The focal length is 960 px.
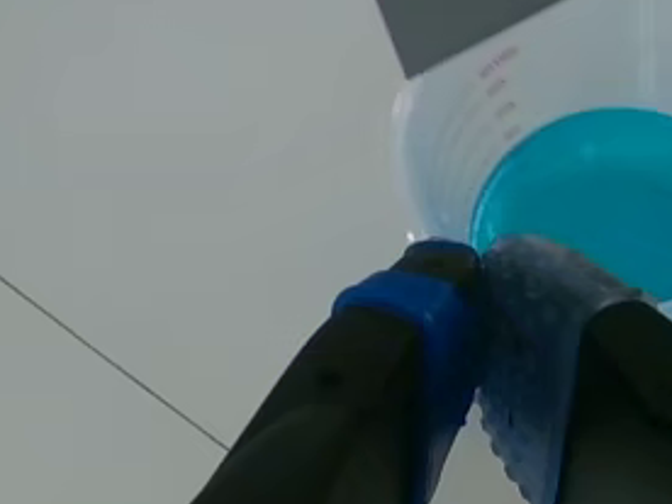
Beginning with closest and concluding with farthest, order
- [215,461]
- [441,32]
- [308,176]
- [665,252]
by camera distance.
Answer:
[441,32]
[665,252]
[215,461]
[308,176]

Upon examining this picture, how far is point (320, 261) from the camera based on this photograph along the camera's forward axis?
1.012 ft

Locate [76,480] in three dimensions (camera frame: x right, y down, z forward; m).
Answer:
(-0.080, 0.071, 0.303)

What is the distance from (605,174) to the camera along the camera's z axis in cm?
27.6

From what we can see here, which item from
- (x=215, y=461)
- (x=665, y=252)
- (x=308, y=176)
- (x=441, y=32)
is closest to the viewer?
(x=441, y=32)

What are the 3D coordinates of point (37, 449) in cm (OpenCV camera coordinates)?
(-9.5, 6.3, 31.1)

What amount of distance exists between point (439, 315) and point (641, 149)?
0.181m

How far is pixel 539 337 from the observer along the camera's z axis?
0.369ft

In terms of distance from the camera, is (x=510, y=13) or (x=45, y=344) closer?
(x=510, y=13)

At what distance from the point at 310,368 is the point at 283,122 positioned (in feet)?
0.796

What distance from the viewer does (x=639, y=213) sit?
0.270 m

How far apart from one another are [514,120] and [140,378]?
0.143 meters

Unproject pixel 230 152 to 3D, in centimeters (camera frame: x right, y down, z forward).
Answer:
(-3.6, -3.5, 33.5)

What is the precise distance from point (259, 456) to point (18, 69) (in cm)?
33.2

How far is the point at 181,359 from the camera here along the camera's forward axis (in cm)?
30.8

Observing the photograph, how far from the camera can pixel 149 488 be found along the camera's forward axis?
0.966 feet

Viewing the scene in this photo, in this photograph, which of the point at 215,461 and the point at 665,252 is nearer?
the point at 665,252

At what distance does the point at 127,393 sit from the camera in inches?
12.17

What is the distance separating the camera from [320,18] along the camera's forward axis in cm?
34.7

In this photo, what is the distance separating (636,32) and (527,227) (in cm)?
6.5

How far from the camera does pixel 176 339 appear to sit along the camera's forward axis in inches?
12.28

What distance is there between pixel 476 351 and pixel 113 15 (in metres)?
0.290
